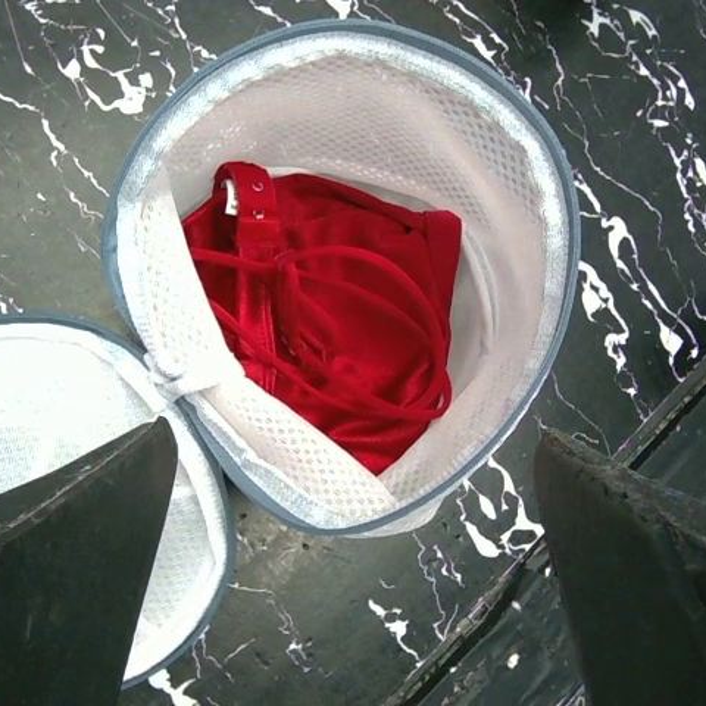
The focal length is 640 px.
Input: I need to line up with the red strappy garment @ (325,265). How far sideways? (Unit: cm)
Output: 1.3 cm left.
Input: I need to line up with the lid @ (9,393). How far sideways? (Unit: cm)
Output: 12.9 cm left.
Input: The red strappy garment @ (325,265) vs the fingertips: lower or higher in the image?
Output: Higher.
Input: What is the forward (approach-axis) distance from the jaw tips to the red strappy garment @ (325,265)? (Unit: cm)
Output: 12.7 cm.
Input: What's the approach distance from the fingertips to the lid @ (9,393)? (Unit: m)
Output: 0.059 m.
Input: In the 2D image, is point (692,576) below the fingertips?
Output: Yes.
